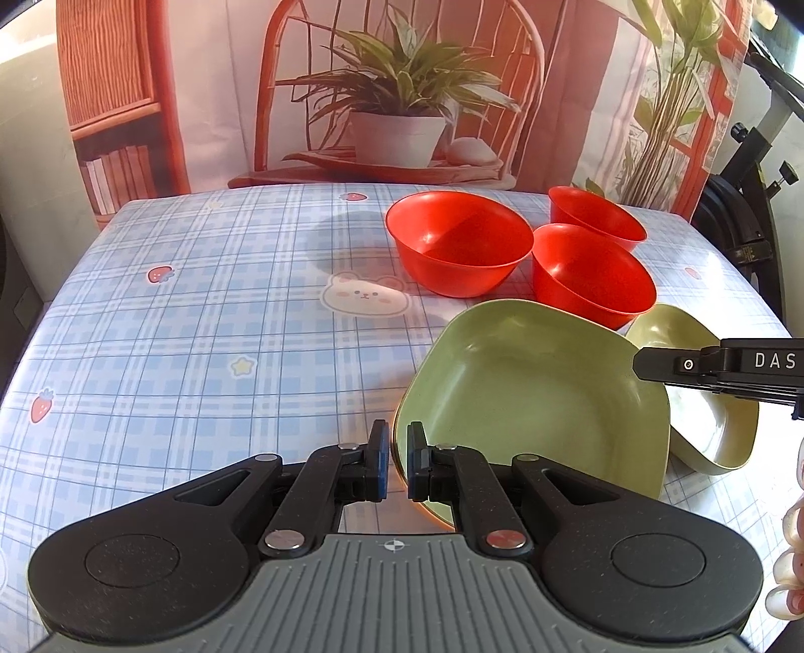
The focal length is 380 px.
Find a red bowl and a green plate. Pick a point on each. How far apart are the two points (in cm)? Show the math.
Red bowl: pixel (459, 243), depth ≈ 33.0 cm
Green plate: pixel (515, 377), depth ≈ 21.5 cm
Offset in the image plane ≈ 11.0 cm
Depth offset = 33.0 - 21.5 = 11.5 cm
Straight-line distance = √(offset in the image plane² + depth offset²) = √(11.0² + 11.5²) = 15.9 cm
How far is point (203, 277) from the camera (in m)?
0.29
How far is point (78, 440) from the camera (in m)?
0.18
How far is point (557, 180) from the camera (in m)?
0.59
